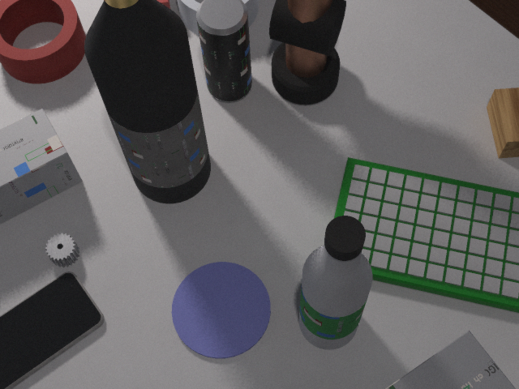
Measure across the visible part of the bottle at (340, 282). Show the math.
Real span ≈ 5.8 cm
Opposite edges: (301, 279), (371, 285)
Span in the image = √((371 − 301)² + (285 − 279)²) = 70 px
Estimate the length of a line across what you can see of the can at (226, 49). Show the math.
Real span ≈ 5.0 cm
Opposite edges: (202, 51), (249, 49)
Span in the image = √((249 − 202)² + (51 − 49)²) = 47 px
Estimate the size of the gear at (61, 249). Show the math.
Real span ≈ 3.4 cm
Opposite edges: (53, 236), (71, 263)
Span in the image = √((71 − 53)² + (263 − 236)²) = 32 px
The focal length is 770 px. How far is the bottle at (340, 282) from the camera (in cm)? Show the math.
Depth = focal length × real span / span in the image = 770 × 5.8 / 70 = 63.8 cm
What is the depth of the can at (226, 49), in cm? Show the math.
Depth = focal length × real span / span in the image = 770 × 5.0 / 47 = 81.9 cm
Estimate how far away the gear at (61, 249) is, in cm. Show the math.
Depth = focal length × real span / span in the image = 770 × 3.4 / 32 = 81.8 cm
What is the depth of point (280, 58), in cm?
87.7
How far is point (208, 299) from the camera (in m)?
0.789
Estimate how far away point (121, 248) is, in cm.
82.0
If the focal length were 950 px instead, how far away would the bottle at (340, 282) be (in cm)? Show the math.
Depth = focal length × real span / span in the image = 950 × 5.8 / 70 = 78.7 cm
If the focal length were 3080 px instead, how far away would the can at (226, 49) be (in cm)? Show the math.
Depth = focal length × real span / span in the image = 3080 × 5.0 / 47 = 327.7 cm
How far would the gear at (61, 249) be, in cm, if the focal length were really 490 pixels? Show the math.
Depth = focal length × real span / span in the image = 490 × 3.4 / 32 = 52.1 cm
